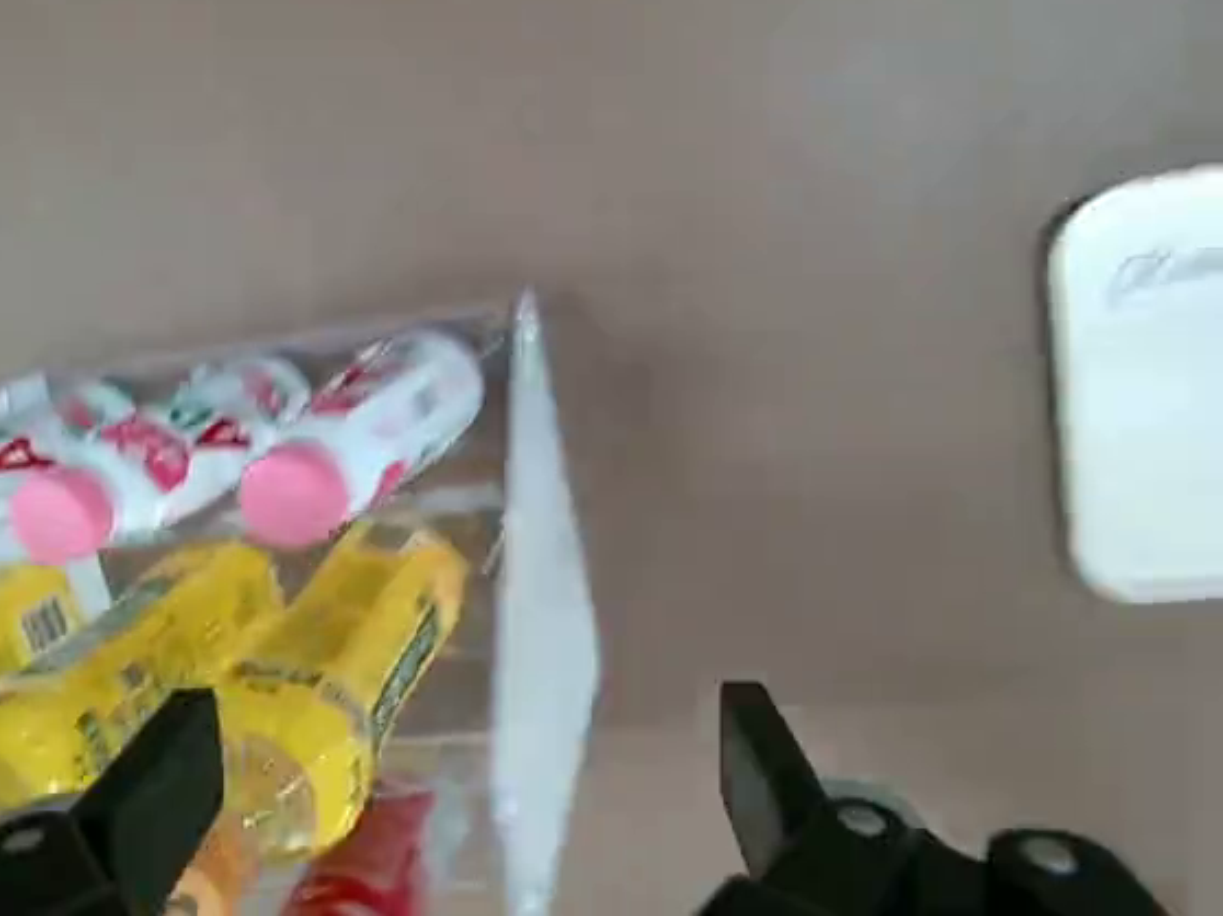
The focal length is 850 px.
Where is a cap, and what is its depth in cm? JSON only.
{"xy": [294, 498], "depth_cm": 32.5}
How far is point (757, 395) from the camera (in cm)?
47.8
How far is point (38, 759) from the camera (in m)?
0.299
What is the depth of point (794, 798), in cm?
10.4
